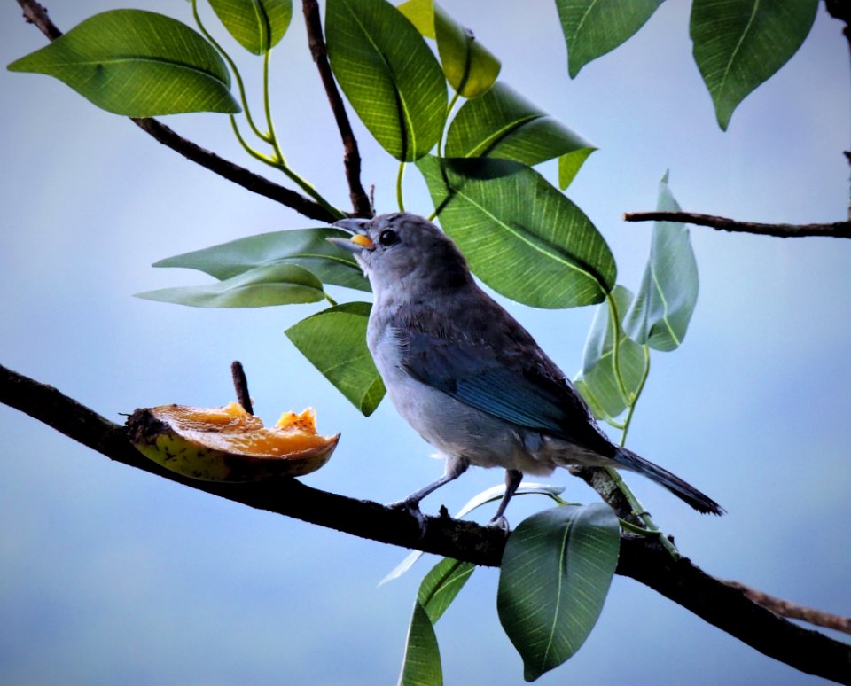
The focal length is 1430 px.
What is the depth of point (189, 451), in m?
0.449
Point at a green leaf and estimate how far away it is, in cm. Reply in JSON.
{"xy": [136, 65], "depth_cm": 52.5}
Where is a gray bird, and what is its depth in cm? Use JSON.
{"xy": [475, 367], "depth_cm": 56.6}
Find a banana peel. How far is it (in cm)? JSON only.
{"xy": [230, 443], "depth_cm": 46.5}
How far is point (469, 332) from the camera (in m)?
0.578
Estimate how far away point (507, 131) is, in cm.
55.9
